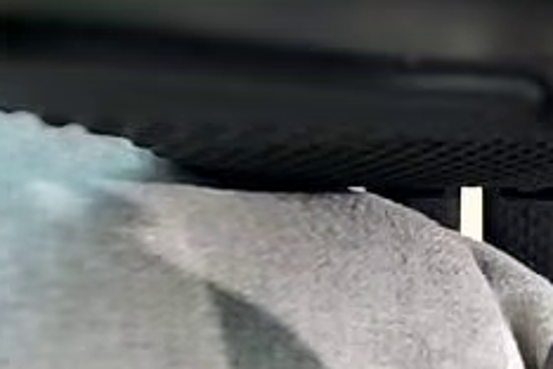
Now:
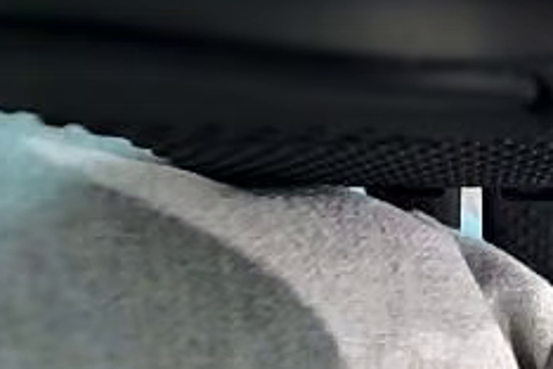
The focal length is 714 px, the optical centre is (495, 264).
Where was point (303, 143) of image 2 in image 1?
on the gripper
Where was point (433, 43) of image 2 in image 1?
on the gripper
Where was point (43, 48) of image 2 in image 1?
on the gripper
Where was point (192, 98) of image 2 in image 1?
on the gripper
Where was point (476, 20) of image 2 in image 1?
on the gripper
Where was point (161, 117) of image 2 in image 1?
on the gripper
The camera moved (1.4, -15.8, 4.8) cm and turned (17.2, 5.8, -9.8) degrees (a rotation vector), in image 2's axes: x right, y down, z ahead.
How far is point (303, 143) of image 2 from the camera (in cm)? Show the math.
Match in image 1: it moves with the camera, so can't triangulate
Estimated depth ≈ 8.0 cm
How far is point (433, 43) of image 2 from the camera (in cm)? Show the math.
Match in image 1: it moves with the camera, so can't triangulate
Estimated depth ≈ 6.1 cm
